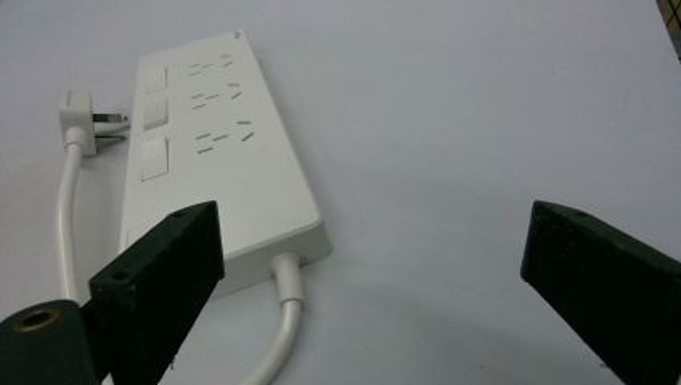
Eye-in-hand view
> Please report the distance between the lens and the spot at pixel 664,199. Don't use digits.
sixteen centimetres
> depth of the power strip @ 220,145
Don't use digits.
eighteen centimetres
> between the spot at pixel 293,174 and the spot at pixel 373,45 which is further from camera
the spot at pixel 373,45
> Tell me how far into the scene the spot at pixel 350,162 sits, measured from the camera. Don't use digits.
twenty centimetres
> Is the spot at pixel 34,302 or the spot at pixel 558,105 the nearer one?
the spot at pixel 34,302
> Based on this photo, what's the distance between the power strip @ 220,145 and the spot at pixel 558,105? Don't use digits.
twenty centimetres
